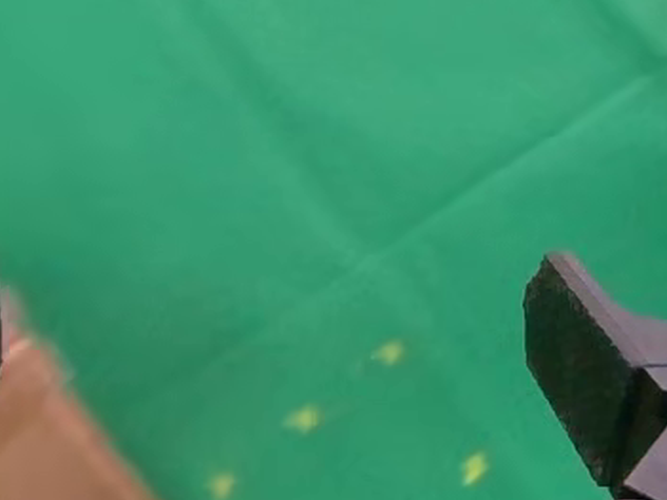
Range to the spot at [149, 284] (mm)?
I'd estimate 460 millimetres.
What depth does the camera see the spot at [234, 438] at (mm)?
I'd estimate 460 millimetres.
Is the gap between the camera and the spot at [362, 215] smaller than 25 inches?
Yep
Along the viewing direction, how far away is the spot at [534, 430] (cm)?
51.5 centimetres, roughly.
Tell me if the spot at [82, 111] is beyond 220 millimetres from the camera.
Yep
